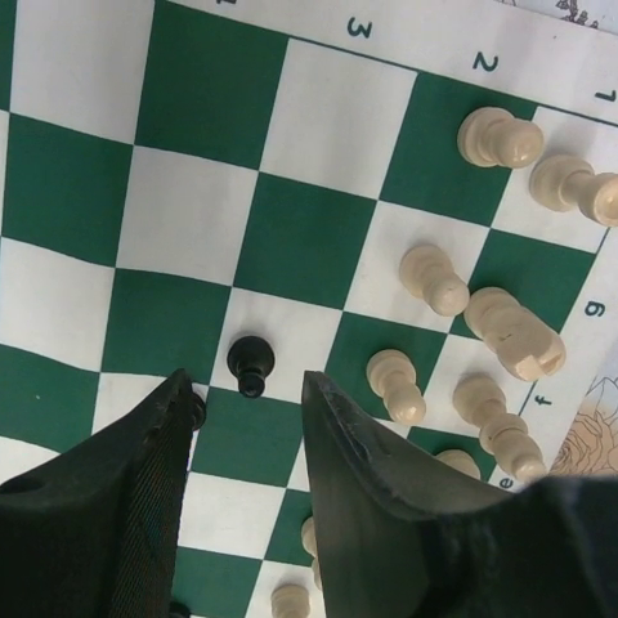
* **the small black pawn seen at [251, 359] lateral offset:** Right by 0.001 metres.
* **the board seen at [134, 180] L/R:** Left.
* **the board seen at [134, 180] distance to camera:** 0.161 metres.
* **depth of the small black pawn seen at [251, 359]:** 0.179 metres.
